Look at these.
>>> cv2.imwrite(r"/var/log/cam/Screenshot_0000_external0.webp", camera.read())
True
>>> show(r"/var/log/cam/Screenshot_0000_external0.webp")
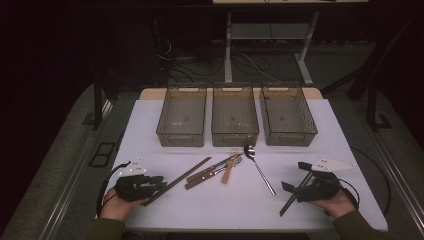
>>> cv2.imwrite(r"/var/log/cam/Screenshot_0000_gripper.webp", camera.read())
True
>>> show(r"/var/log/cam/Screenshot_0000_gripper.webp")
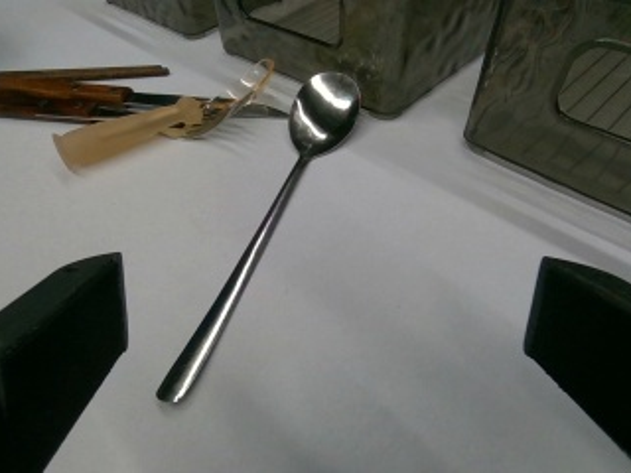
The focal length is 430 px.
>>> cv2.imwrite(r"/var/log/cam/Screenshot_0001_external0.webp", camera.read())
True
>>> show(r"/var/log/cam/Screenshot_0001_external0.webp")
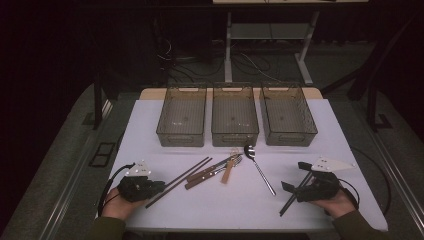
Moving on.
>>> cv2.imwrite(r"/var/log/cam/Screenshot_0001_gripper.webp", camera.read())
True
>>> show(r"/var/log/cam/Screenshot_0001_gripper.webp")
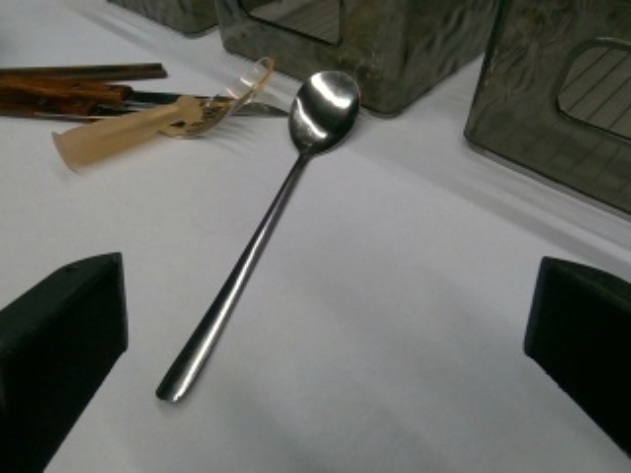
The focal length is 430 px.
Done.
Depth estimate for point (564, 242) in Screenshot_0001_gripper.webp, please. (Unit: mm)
Along the camera's viewing axis, point (564, 242) in Screenshot_0001_gripper.webp is 176 mm out.

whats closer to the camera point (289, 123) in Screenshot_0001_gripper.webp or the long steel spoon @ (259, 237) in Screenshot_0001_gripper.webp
Between point (289, 123) in Screenshot_0001_gripper.webp and the long steel spoon @ (259, 237) in Screenshot_0001_gripper.webp, the one more in the foreground is the long steel spoon @ (259, 237) in Screenshot_0001_gripper.webp.

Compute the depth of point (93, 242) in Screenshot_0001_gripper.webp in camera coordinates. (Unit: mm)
Looking through the camera, point (93, 242) in Screenshot_0001_gripper.webp is about 188 mm away.

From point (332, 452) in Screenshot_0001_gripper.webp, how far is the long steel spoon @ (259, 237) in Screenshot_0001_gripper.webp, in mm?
Measured point to point, point (332, 452) in Screenshot_0001_gripper.webp and the long steel spoon @ (259, 237) in Screenshot_0001_gripper.webp are 90 mm apart.

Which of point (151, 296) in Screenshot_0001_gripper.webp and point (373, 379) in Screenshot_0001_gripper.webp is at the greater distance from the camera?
Of point (151, 296) in Screenshot_0001_gripper.webp and point (373, 379) in Screenshot_0001_gripper.webp, the more distant from the viewpoint is point (151, 296) in Screenshot_0001_gripper.webp.

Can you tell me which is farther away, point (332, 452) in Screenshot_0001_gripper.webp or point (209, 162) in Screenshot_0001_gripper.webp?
Seen from the camera, of point (332, 452) in Screenshot_0001_gripper.webp and point (209, 162) in Screenshot_0001_gripper.webp the further one is point (209, 162) in Screenshot_0001_gripper.webp.

